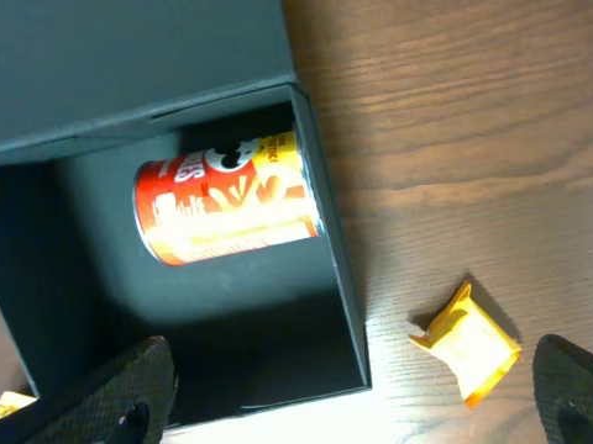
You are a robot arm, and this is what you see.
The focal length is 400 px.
**How long would the red chip can be if I held it up to a ruler?
(A) 0.098 m
(B) 0.167 m**
(A)

**How much is the width of the red chip can?
(A) 0.199 m
(B) 0.357 m
(C) 0.111 m
(D) 0.062 m**
(D)

**What's the camera depth reading for the red chip can?
(A) 0.222 m
(B) 0.341 m**
(A)

**The red chip can @ <222, 201> from the box @ <108, 84>, distance?
(A) 0.085 m
(B) 0.433 m
(C) 0.146 m
(D) 0.252 m**
(A)

